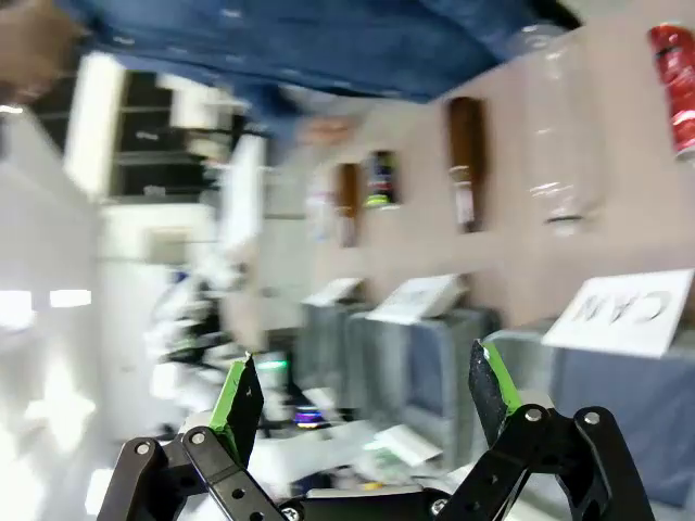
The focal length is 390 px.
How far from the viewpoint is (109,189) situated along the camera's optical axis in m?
4.663

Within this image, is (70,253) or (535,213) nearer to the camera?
(535,213)

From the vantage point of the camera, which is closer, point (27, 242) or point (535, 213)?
point (535, 213)

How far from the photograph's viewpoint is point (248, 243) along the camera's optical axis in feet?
6.708

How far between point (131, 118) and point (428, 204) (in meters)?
5.478

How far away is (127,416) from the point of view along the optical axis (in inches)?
182.30

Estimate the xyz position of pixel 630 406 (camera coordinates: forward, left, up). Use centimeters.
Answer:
(32.6, -30.2, -14.9)

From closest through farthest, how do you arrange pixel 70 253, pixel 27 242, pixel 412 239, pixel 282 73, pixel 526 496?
pixel 526 496 < pixel 282 73 < pixel 412 239 < pixel 27 242 < pixel 70 253

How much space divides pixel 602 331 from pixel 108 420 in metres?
5.482

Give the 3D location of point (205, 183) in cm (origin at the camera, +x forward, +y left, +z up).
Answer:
(514.9, 196.4, 115.6)

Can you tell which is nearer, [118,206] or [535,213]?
[535,213]

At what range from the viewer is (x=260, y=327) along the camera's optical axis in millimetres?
1997

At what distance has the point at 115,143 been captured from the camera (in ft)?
15.192

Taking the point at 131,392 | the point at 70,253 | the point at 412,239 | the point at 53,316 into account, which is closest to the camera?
the point at 412,239

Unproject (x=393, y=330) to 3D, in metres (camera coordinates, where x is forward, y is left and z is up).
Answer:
(0.733, -0.087, -0.119)

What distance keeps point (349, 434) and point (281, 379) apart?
1.084 meters

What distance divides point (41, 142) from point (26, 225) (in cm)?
76.0

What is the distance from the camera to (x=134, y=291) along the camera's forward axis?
4.853 meters

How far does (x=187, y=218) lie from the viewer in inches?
204.97

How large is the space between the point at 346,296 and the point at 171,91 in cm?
533.7

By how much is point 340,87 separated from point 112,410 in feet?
18.456

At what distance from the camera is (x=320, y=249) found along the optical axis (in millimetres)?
1115

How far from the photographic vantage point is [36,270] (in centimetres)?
258.3
